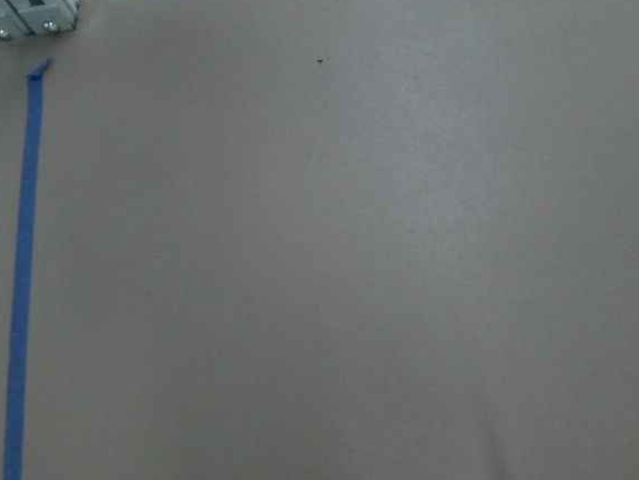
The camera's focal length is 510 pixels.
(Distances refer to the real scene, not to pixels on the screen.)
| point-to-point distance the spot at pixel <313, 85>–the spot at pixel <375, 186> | 0.080m |
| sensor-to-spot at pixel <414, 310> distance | 0.274m |
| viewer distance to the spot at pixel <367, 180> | 0.301m |
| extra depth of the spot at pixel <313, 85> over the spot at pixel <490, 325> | 0.057m |
